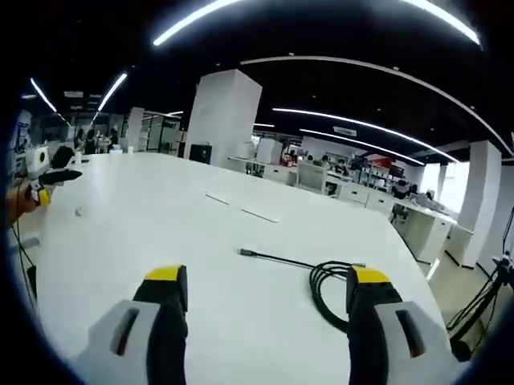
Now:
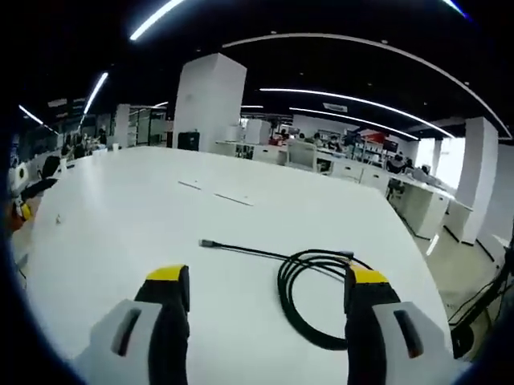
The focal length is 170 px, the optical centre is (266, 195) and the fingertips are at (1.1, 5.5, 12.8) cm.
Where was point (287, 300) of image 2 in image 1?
[319, 300]
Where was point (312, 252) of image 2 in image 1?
[333, 263]
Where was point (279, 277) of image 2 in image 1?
[310, 281]
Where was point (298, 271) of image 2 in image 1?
[323, 278]
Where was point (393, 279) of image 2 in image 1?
[395, 283]
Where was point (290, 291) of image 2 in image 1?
[319, 293]
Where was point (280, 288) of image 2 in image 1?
[312, 290]
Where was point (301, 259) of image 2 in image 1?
[325, 268]
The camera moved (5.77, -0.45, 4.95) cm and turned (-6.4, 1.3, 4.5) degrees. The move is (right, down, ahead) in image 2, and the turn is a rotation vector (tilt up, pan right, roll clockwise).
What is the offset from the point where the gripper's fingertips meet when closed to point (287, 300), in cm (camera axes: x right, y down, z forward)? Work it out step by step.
Match in image 1: (319, 300)
Lens distortion: too large to triangulate
Estimated depth ~ 17.2 cm
Right of the camera ~ 2.5 cm
Down from the camera ~ 12.4 cm
Offset = (right, down, depth) - fingertips = (2.5, 12.4, 17.2) - (1.1, 5.5, 12.8) = (1.4, 6.9, 4.4) cm
Between the fingers? no
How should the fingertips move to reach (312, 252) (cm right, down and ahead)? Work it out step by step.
Match in image 1: (333, 263)
Lens distortion: too large to triangulate
Estimated depth ~ 26.3 cm
Right of the camera ~ 7.7 cm
Down from the camera ~ 9.4 cm
Offset = (right, down, depth) - fingertips = (7.7, 9.4, 26.3) - (1.1, 5.5, 12.8) = (6.6, 3.9, 13.5) cm
Between the fingers? no
